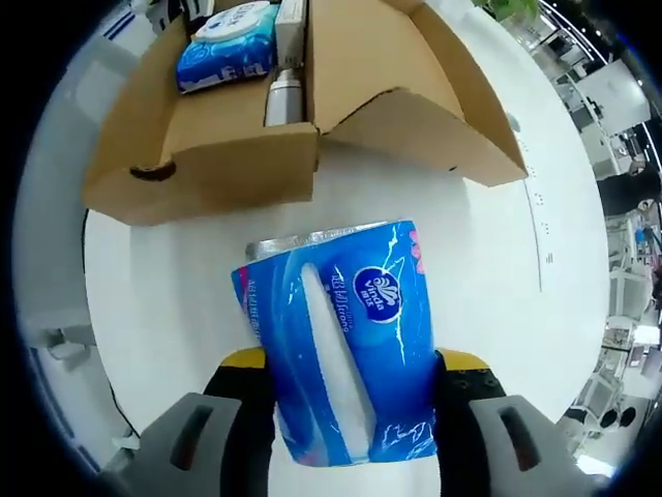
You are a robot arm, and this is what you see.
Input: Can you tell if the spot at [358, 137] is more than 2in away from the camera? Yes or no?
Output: yes
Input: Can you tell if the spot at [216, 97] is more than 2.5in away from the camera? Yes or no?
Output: yes
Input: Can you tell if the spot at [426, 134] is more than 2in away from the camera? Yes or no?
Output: yes
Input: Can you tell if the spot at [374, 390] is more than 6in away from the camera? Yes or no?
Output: no
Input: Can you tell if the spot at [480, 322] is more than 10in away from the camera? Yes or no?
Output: no
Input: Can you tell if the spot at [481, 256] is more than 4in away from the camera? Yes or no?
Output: yes
